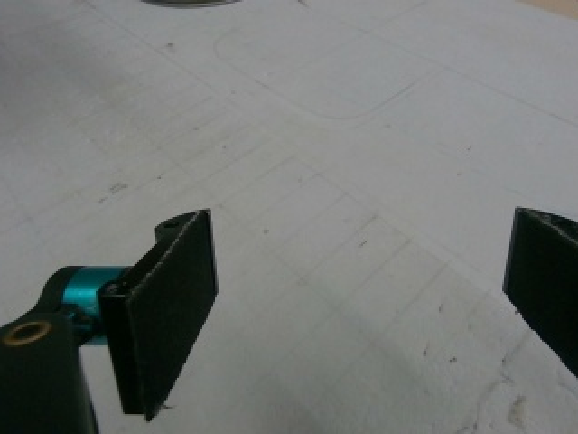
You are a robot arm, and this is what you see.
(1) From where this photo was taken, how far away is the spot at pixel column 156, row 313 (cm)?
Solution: Approx. 7.3 centimetres.
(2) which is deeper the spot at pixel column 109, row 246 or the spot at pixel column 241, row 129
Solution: The spot at pixel column 241, row 129.
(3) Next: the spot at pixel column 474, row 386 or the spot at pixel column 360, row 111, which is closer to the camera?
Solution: The spot at pixel column 474, row 386.
